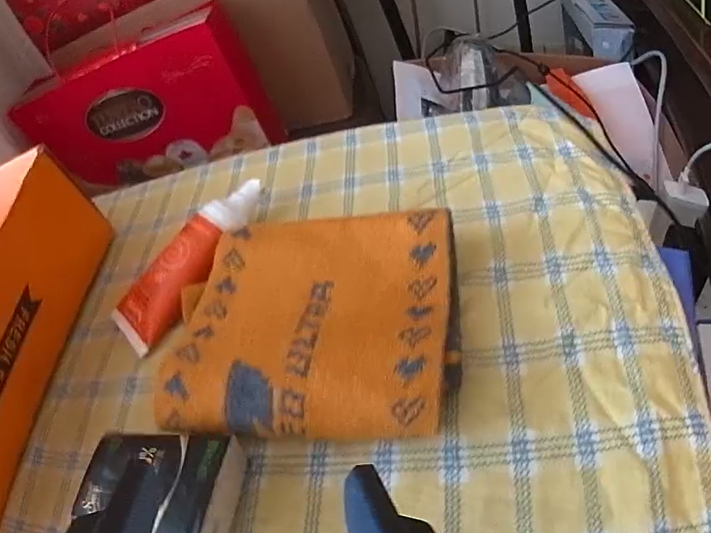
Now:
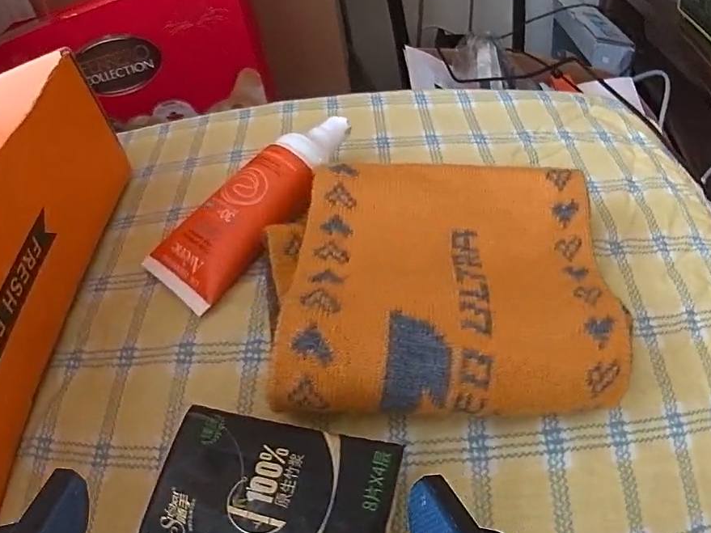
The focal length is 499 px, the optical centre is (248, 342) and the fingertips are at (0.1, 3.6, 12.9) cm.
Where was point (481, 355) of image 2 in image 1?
[296, 393]
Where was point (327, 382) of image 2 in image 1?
[187, 413]
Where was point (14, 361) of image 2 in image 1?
[14, 396]
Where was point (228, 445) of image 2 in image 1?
[125, 455]
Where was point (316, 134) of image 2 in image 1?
[233, 200]
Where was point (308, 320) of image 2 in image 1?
[176, 369]
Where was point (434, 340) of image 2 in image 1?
[262, 382]
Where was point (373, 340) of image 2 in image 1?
[217, 383]
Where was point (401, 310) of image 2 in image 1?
[240, 360]
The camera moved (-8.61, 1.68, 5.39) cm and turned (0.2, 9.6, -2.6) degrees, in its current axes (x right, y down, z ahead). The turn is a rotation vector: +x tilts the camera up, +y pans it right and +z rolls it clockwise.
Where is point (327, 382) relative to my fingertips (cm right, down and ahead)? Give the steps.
Match in image 1: (187, 413)
Lens distortion: small
With the camera's turn undone = (187, 413) rotated by (-0.2, -9.6, 2.6) degrees = (96, 412)
Disparity in x = 96 - 327 = -231 px
Pixels from centre = 96 - 248 = -152 px
Depth = (focal length × move right - pixels from centre × move ahead) / disparity = (499 × (-8.61) - (-152) × 5.39) / (-231) = (-4296.39 - (-819.28)) / (-231) = -3477.11 / (-231) = 15.1 cm
Right of the camera = (x - centre x) × depth / focal length = (327 - 248) × 15.1 / 499 = 2.4 cm
Down from the camera = (y - centre y) × depth / focal length = (382 - 342) × 15.1 / 499 = 1.2 cm
From the fingertips = (right, down, depth) - fingertips = (2.4, 1.2, 15.1) - (0.1, 3.6, 12.9) = (2.3, -2.4, 2.2) cm
Between the fingers? no
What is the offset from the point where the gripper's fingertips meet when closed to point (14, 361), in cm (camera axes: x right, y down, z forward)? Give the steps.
Match in image 1: (14, 396)
Lens distortion: too large to triangulate
Depth ≈ 18.7 cm
Right of the camera ≈ -9.5 cm
Down from the camera ≈ 0.8 cm
From the fingertips = (right, down, depth) - fingertips = (-9.5, 0.8, 18.7) - (0.1, 3.6, 12.9) = (-9.6, -2.8, 5.8) cm
Between the fingers? no
